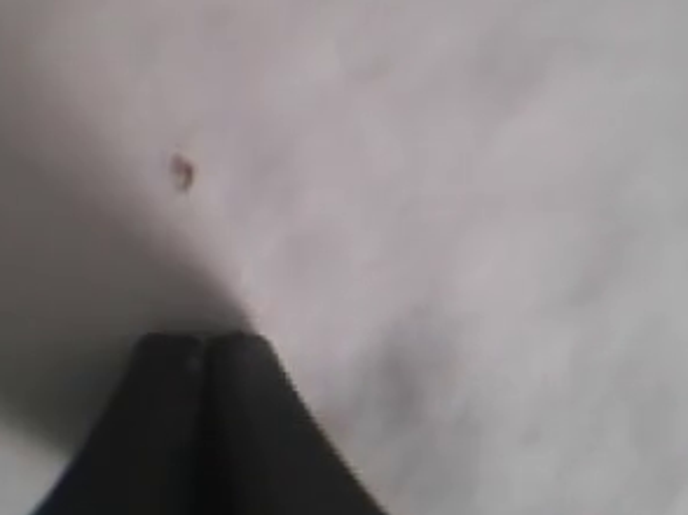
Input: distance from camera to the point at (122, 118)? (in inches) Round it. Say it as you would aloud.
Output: four inches
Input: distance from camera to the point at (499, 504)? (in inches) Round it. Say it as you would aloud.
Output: five inches
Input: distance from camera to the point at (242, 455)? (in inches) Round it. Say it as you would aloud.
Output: four inches
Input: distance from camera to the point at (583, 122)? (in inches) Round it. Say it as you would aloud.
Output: five inches
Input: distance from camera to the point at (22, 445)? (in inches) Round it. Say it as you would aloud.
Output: five inches
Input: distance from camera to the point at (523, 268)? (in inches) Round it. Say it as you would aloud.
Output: five inches
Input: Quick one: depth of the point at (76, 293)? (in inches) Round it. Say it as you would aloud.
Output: four inches
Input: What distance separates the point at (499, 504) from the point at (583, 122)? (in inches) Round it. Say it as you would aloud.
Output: two inches
